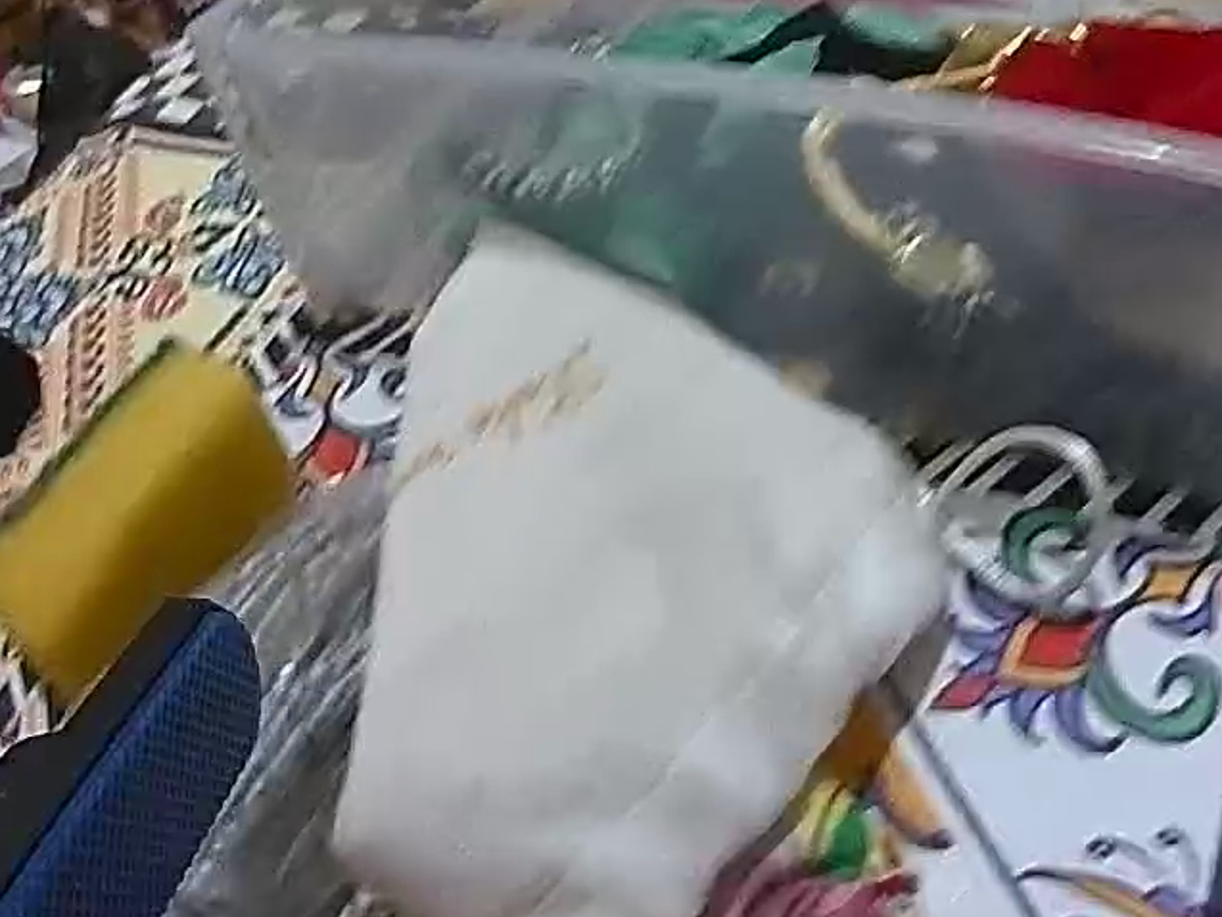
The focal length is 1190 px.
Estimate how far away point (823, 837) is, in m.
0.140
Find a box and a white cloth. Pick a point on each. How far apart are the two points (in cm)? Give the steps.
Box: at (1167, 294), depth ≈ 16.4 cm
White cloth: at (645, 580), depth ≈ 14.9 cm
Difference across the image ≈ 8.2 cm
Depth difference = 16.4 - 14.9 = 1.5 cm
Straight-line distance = √(difference across the image² + depth difference²) = √(8.2² + 1.5²) = 8.3 cm
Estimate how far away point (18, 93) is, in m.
0.861
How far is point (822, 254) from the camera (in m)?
0.189
